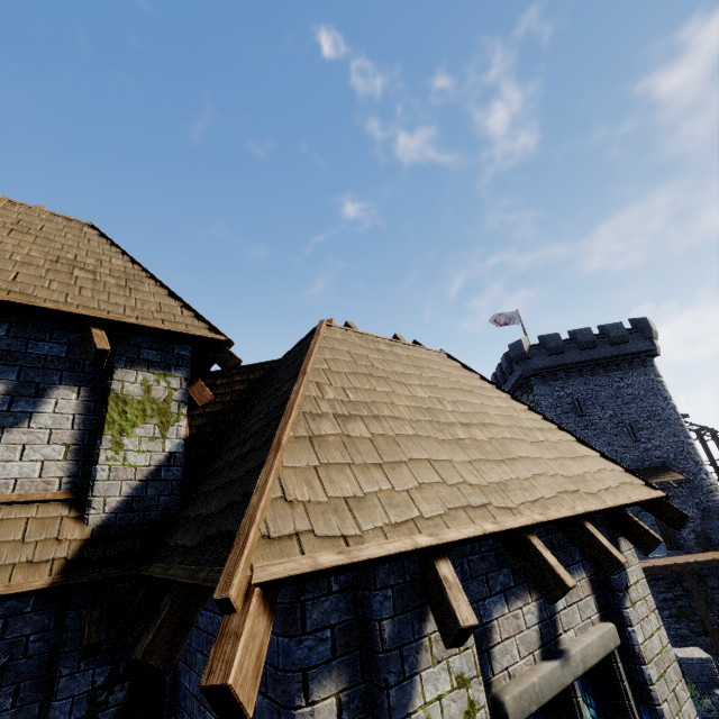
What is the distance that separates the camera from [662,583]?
2342 centimetres

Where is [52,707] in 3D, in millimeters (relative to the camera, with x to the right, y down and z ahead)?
(-2943, 3330, 3443)

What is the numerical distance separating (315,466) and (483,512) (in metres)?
1.69

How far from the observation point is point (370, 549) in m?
2.37

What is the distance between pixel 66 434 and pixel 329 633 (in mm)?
4061

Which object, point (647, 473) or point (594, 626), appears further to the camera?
point (647, 473)

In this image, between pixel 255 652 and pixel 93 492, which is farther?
pixel 93 492

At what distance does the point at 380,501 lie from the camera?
2.88 meters

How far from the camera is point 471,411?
213 inches

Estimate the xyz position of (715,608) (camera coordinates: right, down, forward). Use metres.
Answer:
(22.19, 15.53, 22.44)

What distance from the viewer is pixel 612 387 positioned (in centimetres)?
2908

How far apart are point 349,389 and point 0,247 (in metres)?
5.39

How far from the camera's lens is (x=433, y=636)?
274cm

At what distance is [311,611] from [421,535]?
0.93 m

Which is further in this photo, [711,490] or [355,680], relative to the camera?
[711,490]

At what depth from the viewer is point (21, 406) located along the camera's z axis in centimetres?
431

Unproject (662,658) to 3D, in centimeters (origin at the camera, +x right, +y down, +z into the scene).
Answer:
(380, 376, 452)

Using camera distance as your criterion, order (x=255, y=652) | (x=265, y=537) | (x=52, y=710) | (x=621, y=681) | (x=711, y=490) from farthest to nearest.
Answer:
(x=711, y=490) > (x=621, y=681) > (x=52, y=710) > (x=265, y=537) > (x=255, y=652)

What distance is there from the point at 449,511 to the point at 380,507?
2.48ft

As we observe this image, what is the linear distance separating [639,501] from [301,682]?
17.5ft

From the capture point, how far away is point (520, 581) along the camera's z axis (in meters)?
3.86

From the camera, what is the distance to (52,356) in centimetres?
468

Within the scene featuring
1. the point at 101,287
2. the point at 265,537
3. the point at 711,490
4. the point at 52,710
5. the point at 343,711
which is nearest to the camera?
the point at 265,537
